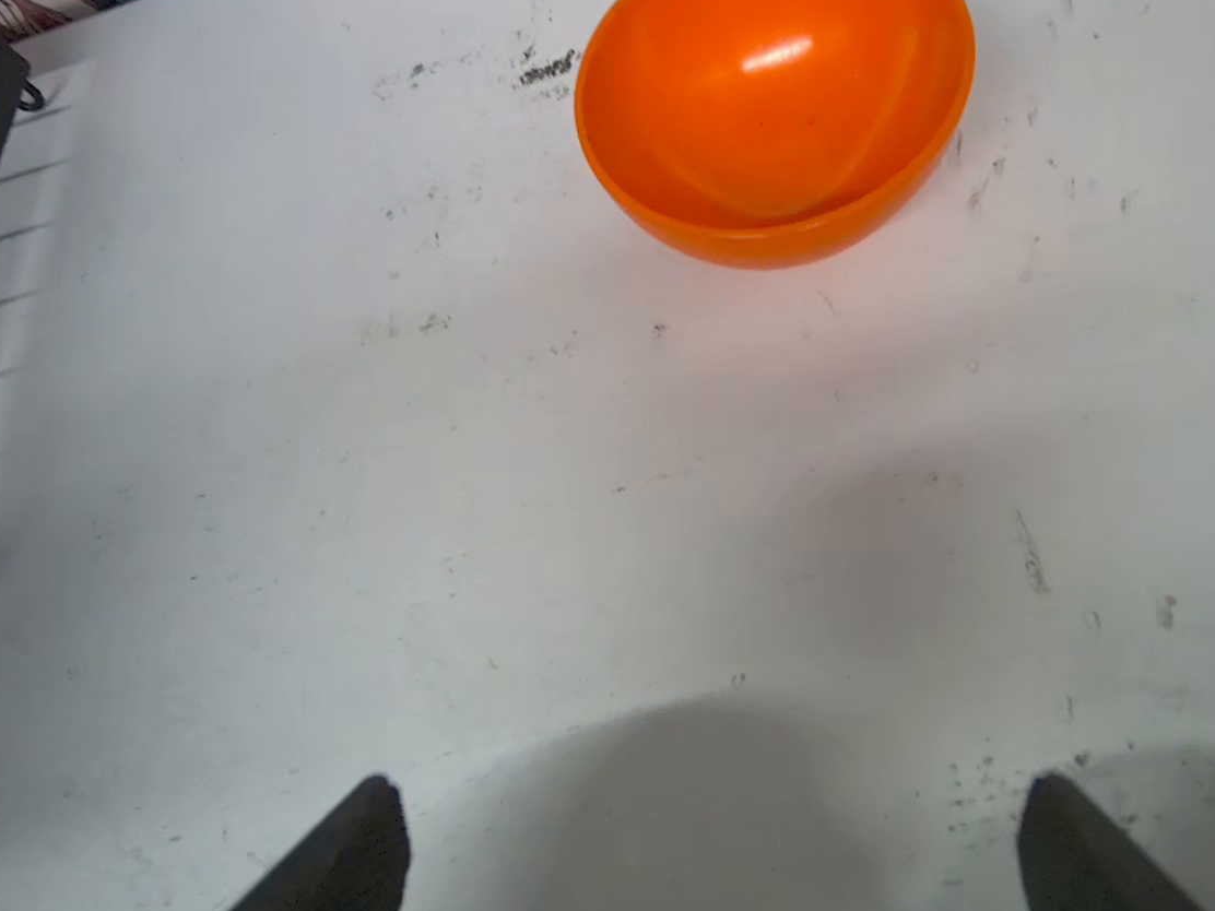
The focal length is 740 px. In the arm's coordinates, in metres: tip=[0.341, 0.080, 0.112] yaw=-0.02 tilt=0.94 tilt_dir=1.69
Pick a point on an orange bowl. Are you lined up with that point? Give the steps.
Orange bowl: at (773, 85)
Spot straight below the gripper: (789, 804)
Gap right in the image ≈ 0.004 m
Gap up in the image ≈ 0.195 m
Image right, in the arm's axes = (cos(yaw), sin(yaw)) = (cos(-0.02), sin(-0.02)) = (1.000, -0.020)
Image up, in the arm's axes = (-sin(yaw), cos(yaw)) = (0.020, 1.000)
Move = gap right · image right + gap up · image up = 0.004 · (1.000, -0.020) + 0.195 · (0.020, 1.000) = (0.008, 0.195) m
Target = tip + move = (0.341, 0.080) + (0.008, 0.195) = (0.349, 0.275) m
Length of the move = √(0.008² + 0.195²) = 0.195 m
Lined up (within 0.02 m)? 0.195 ≥ 0.02, so no
